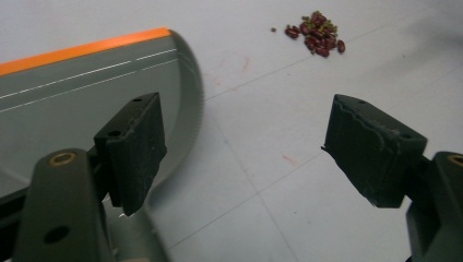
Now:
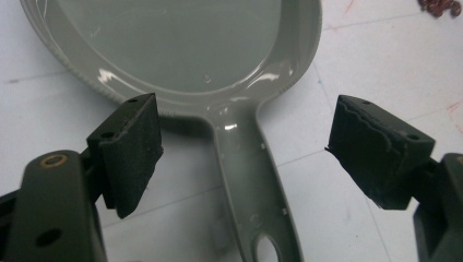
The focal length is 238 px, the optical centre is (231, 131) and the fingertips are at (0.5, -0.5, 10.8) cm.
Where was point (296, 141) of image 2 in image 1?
[210, 204]
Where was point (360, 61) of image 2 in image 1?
[262, 113]
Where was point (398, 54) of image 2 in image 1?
[296, 97]
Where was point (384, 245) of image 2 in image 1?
out of view
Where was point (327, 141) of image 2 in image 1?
[240, 197]
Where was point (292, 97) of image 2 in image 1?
[199, 163]
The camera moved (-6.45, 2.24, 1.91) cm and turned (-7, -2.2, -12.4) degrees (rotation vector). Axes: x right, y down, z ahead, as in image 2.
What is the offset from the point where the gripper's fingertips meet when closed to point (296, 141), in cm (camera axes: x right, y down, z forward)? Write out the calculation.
Same point in image 1: (210, 204)
Lens distortion: small
With the camera's turn undone = (210, 204) rotated by (7, 2.2, 12.4) degrees = (208, 168)
Shift in x = 208 − 296 = -88 px
Pixels from centre = 208 − 231 = -23 px
Depth = (focal length × move right − pixels from centre × move ahead) ÷ shift = (238 × (-6.45) − (-23) × 1.91) ÷ (-88) = (-1535.1 − (-43.93)) ÷ (-88) = -1491.17 ÷ (-88) = 16.9 cm
Right of the camera = (x − centre x) × depth ÷ focal length = (296 − 231) × 16.9 ÷ 238 = 4.6 cm
Down from the camera = (y − centre y) × depth ÷ focal length = (141 − 131) × 16.9 ÷ 238 = 0.7 cm
From the fingertips = (right, down, depth) − fingertips = (4.6, 0.7, 16.9) − (0.5, -0.5, 10.8) = (4.1, 1.2, 6.1) cm
Between the fingers? no
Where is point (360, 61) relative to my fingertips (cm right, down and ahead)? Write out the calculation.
Same point in image 1: (262, 113)
Lens distortion: small
With the camera's turn undone = (262, 113) rotated by (7, 2.2, 12.4) degrees = (278, 92)
Shift in x = 278 − 360 = -82 px
Pixels from centre = 278 − 231 = 47 px
Depth = (focal length × move right − pixels from centre × move ahead) ÷ shift = (238 × (-6.45) − 47 × 1.91) ÷ (-82) = (-1535.1 − 89.77) ÷ (-82) = -1624.87 ÷ (-82) = 19.8 cm
Right of the camera = (x − centre x) × depth ÷ focal length = (360 − 231) × 19.8 ÷ 238 = 10.7 cm
Down from the camera = (y − centre y) × depth ÷ focal length = (61 − 131) × 19.8 ÷ 238 = -5.8 cm
From the fingertips = (right, down, depth) − fingertips = (10.7, -5.8, 19.8) − (0.5, -0.5, 10.8) = (10.2, -5.3, 9.0) cm
Between the fingers? no
